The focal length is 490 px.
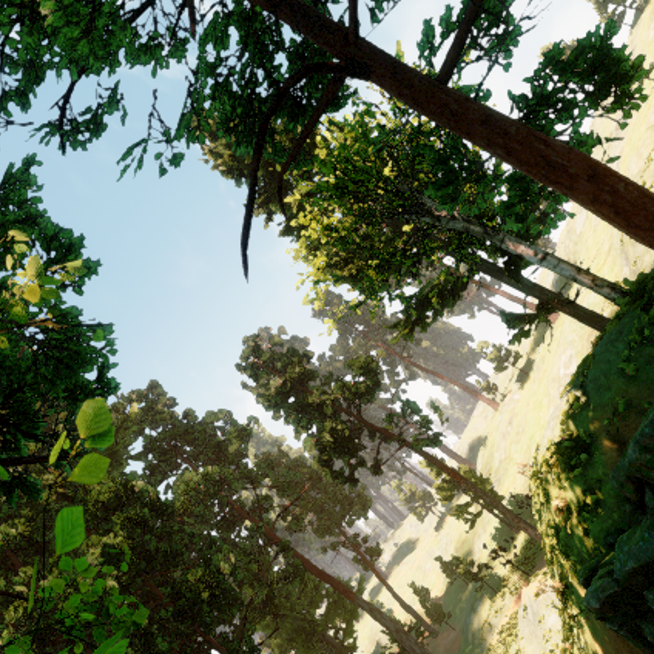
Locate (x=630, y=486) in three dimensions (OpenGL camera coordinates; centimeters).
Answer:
(571, -309, -956)

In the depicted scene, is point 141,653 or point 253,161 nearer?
point 253,161

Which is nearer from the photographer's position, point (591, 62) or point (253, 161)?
point (253, 161)

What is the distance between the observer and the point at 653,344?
11.7m

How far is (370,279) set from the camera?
16.7 meters

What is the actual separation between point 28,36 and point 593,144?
9.26 meters

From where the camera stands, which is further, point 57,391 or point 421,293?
point 421,293

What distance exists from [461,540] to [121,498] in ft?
135

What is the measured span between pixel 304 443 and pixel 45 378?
68.4 ft

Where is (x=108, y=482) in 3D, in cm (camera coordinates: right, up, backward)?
(-1261, -900, -2671)

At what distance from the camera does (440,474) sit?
39716mm

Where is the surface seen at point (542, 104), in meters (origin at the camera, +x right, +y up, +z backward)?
(4.08, 4.19, -10.37)

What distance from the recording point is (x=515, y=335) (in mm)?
28721

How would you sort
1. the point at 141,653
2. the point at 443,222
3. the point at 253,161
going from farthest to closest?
the point at 141,653, the point at 443,222, the point at 253,161

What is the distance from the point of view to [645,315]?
39.2 ft

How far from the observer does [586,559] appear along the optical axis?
1303 centimetres

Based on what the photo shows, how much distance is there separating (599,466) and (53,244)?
44.8ft

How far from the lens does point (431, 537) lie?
72.7m

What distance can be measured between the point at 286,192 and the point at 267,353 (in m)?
11.0

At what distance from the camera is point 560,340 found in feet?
141

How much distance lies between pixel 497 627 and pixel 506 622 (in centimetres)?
272

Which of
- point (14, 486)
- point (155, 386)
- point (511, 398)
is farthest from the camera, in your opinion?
point (511, 398)

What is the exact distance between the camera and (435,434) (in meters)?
30.6
